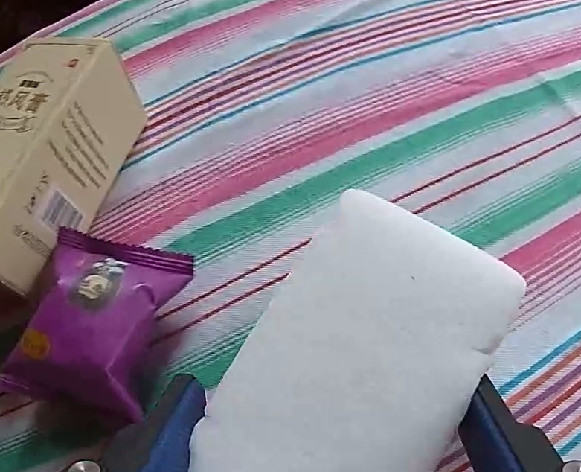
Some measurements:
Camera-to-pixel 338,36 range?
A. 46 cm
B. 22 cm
B. 22 cm
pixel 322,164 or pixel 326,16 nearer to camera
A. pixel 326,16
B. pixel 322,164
B. pixel 322,164
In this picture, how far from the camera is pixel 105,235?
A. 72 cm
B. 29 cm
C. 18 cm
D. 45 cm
C. 18 cm
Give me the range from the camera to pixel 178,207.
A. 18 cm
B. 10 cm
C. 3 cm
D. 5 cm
A. 18 cm
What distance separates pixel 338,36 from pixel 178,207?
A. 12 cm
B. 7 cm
A. 12 cm
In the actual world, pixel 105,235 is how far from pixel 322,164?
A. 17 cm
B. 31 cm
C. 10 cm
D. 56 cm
C. 10 cm
